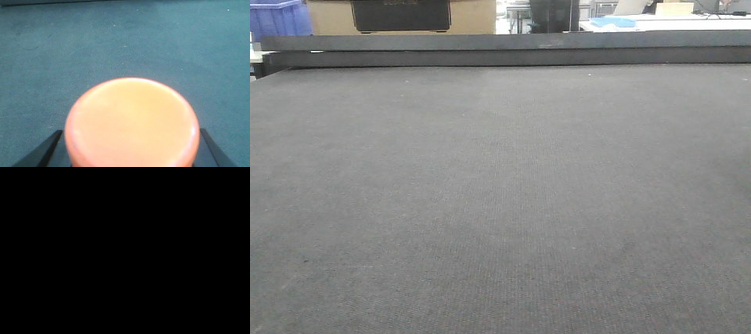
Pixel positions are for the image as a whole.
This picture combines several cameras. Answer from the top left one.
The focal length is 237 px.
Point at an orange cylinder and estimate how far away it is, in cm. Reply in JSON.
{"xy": [132, 126], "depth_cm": 8.4}
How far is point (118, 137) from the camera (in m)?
0.08
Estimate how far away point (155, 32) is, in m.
0.72
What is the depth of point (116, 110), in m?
0.09
